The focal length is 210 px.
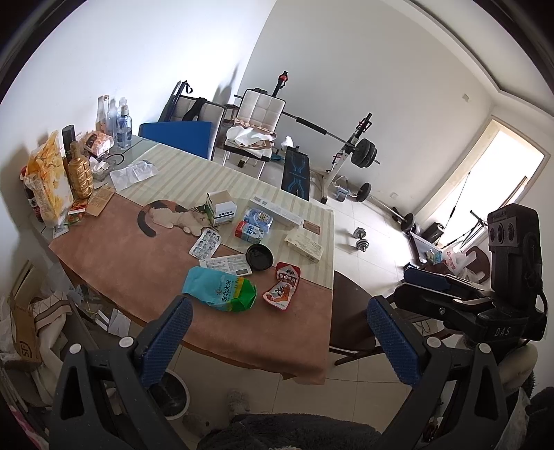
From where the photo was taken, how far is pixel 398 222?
2859 millimetres

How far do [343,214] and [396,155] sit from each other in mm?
1052

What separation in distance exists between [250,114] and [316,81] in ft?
2.707

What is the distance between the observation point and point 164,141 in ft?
3.242

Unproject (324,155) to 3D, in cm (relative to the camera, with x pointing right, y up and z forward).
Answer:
(56.4, 95.5, 238.9)

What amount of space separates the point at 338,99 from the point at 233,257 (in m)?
2.085

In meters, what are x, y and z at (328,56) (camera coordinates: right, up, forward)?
(0.513, 1.783, 1.515)

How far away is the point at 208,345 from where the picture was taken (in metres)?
0.447

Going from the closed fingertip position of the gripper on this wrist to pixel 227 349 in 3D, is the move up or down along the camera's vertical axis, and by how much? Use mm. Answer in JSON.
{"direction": "down", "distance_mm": 249}

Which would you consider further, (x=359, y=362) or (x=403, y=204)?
(x=403, y=204)

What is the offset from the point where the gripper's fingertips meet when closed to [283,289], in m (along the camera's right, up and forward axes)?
(0.018, -0.132, 0.497)

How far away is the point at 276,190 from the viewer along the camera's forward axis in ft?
2.981

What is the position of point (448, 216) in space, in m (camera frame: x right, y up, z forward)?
(2.878, 0.308, 2.691)

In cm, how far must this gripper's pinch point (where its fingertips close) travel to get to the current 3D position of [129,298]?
49.5

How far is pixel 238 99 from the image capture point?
6.222 feet

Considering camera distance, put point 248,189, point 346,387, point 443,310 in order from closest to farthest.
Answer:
point 443,310 → point 248,189 → point 346,387

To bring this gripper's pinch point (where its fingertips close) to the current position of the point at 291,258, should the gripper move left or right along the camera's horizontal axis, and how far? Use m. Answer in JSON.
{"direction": "right", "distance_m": 0.047}

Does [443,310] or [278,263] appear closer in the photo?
[443,310]

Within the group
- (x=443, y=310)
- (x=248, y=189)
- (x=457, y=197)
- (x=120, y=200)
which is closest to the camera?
(x=443, y=310)

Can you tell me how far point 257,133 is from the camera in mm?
1653

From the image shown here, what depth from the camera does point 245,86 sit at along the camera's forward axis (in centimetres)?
183.8

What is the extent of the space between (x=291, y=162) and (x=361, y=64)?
4.460ft

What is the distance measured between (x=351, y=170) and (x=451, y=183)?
62.59 inches

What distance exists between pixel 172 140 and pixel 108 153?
1.457 ft

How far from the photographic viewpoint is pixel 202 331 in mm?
462

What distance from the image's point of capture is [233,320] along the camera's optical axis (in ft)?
1.686
